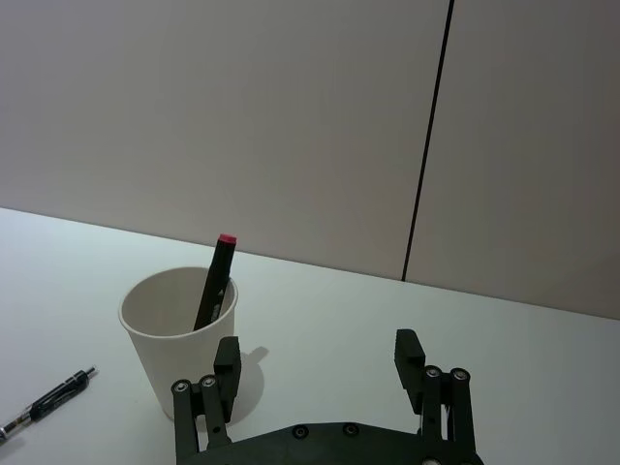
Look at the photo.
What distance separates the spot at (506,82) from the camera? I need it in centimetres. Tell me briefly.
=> The spot at (506,82) sits 37.0 centimetres from the camera.
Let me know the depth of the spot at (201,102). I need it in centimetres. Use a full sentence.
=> The spot at (201,102) appears at a camera distance of 47.1 centimetres.
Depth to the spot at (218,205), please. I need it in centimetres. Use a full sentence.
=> Seen from the camera, the spot at (218,205) lies at a depth of 53.9 centimetres.
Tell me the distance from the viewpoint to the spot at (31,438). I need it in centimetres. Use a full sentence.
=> The photo places the spot at (31,438) at a depth of 31.2 centimetres.
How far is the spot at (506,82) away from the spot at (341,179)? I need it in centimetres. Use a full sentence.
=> The real-world distance between the spot at (506,82) and the spot at (341,179) is approximately 20.0 centimetres.
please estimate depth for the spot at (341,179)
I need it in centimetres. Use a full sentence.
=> Along the camera's viewing axis, the spot at (341,179) is 47.0 centimetres out.
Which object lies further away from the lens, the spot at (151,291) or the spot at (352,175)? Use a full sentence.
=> Given the spot at (151,291) and the spot at (352,175), the farther one from the lens is the spot at (352,175).
